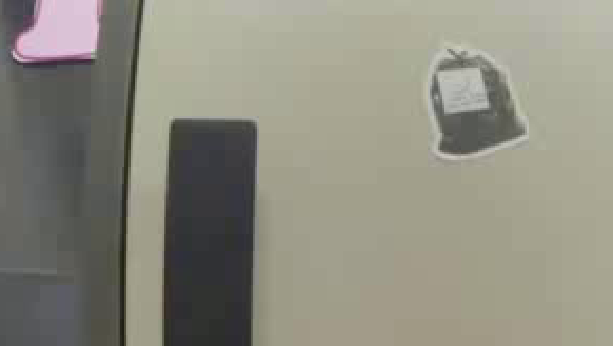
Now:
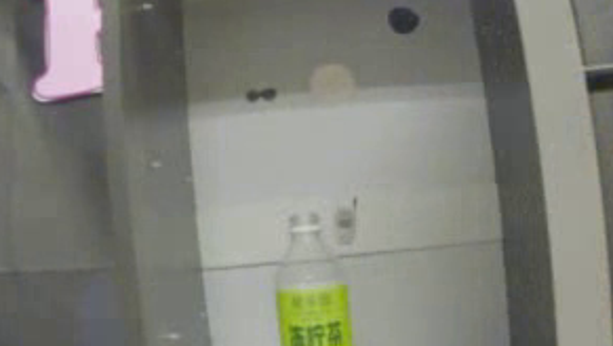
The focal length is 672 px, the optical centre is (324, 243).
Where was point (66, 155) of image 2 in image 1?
[39, 131]
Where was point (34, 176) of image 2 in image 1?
out of view
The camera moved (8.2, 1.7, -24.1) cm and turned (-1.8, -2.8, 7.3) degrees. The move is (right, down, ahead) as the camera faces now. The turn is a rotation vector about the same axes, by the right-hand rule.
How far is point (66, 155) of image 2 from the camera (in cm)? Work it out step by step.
Match in image 1: (39, 131)
Lens distortion: too large to triangulate
Estimated depth ≈ 118.7 cm
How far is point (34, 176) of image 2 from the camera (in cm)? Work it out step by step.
Match in image 1: out of view, so can't triangulate
Estimated depth ≈ 116.9 cm
